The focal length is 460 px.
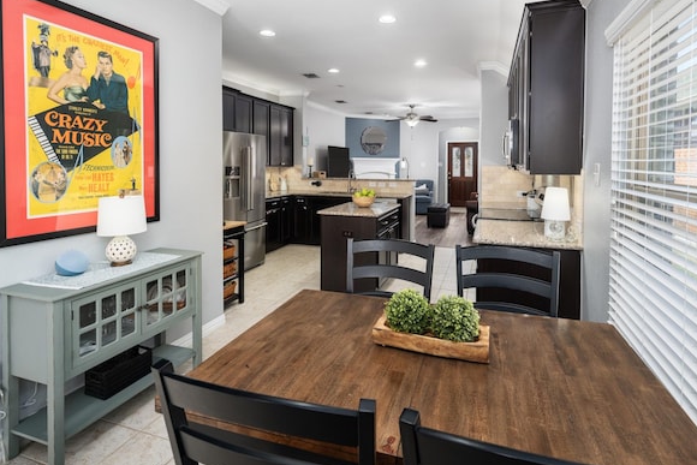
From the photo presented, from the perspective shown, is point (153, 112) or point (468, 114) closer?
point (153, 112)

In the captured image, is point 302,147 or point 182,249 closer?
point 182,249

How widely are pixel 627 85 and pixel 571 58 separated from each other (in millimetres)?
782

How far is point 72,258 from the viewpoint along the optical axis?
7.54 feet

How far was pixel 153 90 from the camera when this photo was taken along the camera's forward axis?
9.61 ft

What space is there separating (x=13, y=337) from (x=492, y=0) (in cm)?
368

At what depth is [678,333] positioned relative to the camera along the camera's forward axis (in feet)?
5.24

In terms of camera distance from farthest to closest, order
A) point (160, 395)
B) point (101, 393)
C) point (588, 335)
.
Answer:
point (101, 393) → point (588, 335) → point (160, 395)

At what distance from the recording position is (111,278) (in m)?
2.25

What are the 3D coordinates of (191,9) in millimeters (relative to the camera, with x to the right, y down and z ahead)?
(-1105, -1579, 3272)

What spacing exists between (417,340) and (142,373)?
1.84 meters

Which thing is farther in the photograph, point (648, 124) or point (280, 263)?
point (280, 263)

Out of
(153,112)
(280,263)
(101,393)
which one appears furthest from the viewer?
(280,263)

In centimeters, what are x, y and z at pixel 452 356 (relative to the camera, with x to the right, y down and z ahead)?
(31, 36, 134)

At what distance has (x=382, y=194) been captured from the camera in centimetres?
760

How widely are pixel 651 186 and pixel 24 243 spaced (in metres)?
2.83

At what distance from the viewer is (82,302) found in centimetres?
209

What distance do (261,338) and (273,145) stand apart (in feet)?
20.4

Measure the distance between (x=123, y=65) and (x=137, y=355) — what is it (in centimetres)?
168

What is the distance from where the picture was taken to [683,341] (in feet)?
5.09

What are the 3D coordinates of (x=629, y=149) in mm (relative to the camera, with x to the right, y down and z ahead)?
(1380, -408, 2216)

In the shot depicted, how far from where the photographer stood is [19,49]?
7.02 feet

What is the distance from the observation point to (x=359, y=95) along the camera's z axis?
27.6 feet
